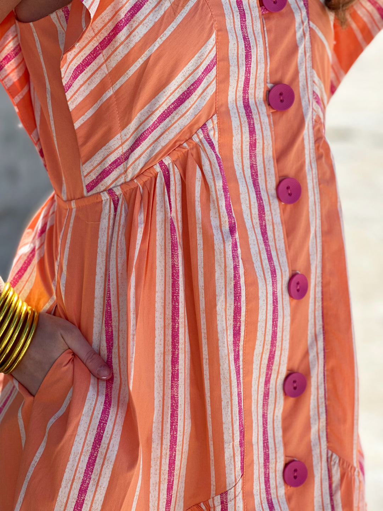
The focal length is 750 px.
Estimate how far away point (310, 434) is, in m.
0.802
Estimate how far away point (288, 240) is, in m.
0.762
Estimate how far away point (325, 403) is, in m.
0.811
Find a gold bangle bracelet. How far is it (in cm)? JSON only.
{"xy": [26, 344], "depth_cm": 71.6}
